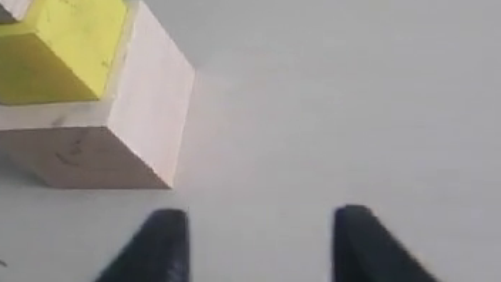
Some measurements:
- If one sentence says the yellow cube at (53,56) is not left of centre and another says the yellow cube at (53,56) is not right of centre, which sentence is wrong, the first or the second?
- the first
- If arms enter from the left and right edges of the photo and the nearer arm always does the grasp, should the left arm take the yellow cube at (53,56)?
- yes
